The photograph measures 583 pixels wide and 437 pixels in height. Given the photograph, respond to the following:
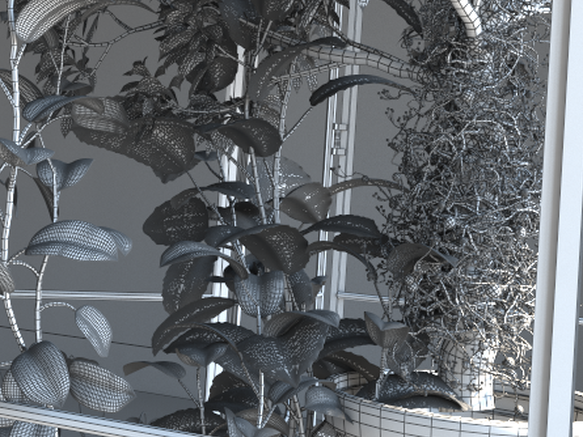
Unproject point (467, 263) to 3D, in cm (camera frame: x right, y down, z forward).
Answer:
(33, 8, 225)

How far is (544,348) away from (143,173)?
693 cm

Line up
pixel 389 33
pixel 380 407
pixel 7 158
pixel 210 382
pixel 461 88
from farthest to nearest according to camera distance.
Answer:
pixel 389 33, pixel 210 382, pixel 461 88, pixel 380 407, pixel 7 158

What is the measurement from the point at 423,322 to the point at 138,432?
0.95 m

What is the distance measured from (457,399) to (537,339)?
3.13 feet

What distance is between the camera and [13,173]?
1545 millimetres

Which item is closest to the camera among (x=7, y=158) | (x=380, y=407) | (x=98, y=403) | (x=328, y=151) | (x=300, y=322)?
(x=7, y=158)

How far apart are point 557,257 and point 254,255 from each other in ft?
3.88

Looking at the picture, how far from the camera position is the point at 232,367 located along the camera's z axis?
2.30 m

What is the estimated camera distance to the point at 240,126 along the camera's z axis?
8.14 feet

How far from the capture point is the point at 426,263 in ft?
7.44

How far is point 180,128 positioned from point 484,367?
856 millimetres

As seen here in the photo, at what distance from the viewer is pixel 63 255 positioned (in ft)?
5.02

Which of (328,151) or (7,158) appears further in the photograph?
(328,151)

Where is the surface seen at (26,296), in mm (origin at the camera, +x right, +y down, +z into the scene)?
(-697, 206, 3037)

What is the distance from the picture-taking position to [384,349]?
232cm

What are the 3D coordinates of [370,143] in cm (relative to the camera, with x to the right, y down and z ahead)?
(51, -49, 760)

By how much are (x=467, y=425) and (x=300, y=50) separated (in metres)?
0.85

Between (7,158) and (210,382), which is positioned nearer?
(7,158)

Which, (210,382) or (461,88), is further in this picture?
(210,382)

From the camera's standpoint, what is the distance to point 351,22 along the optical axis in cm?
404

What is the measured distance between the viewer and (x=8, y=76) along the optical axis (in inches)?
64.0

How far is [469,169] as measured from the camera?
2.28 m
